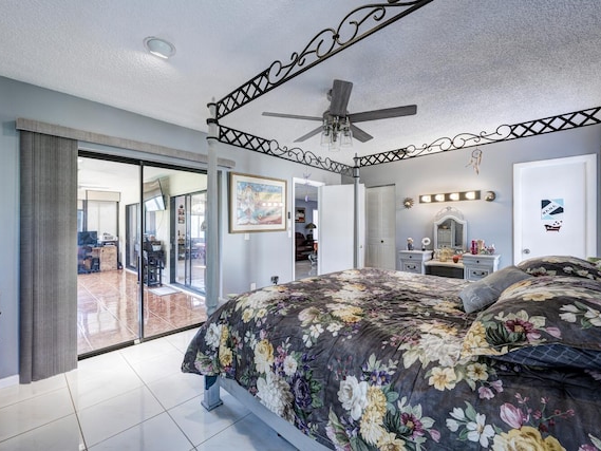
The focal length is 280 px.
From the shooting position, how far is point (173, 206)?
3.79 m

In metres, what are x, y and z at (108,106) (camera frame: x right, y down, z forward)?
(-1.93, -1.20, 2.72)

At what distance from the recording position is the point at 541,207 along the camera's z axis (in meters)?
3.77

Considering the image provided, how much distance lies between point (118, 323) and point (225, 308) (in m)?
2.37

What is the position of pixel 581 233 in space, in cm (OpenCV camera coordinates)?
(349, 11, 349)

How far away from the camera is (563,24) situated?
166cm

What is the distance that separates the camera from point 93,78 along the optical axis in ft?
7.32

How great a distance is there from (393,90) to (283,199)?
2.44 meters

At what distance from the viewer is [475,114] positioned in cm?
297

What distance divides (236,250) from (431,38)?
10.2 feet

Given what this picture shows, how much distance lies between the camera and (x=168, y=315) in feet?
12.3

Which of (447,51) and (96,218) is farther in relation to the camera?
(96,218)

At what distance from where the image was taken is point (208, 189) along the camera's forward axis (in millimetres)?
2137

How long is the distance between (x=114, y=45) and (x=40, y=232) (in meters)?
1.70

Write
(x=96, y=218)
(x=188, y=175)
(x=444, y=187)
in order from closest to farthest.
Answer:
(x=96, y=218), (x=188, y=175), (x=444, y=187)

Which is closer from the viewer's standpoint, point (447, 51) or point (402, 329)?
point (402, 329)

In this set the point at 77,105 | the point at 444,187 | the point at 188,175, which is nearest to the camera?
the point at 77,105

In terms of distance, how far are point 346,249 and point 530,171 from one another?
2.81 meters

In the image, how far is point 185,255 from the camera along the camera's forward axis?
403cm

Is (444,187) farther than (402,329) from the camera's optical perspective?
Yes

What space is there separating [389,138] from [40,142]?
3748 millimetres

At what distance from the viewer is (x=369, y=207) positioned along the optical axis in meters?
5.39

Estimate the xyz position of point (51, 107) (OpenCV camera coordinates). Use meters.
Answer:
(-2.22, -1.05, 2.40)
